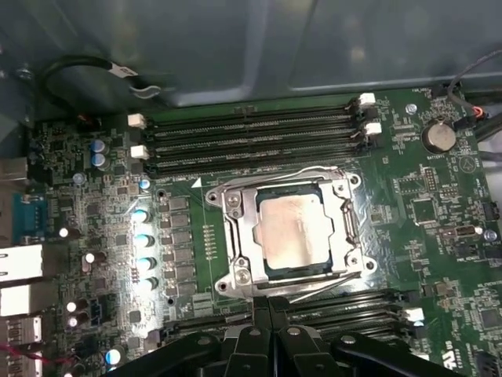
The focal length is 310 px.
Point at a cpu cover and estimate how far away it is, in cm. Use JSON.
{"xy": [340, 235], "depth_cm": 19.4}
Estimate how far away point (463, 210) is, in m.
0.210
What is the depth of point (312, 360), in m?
0.092
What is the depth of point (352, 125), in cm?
20.9
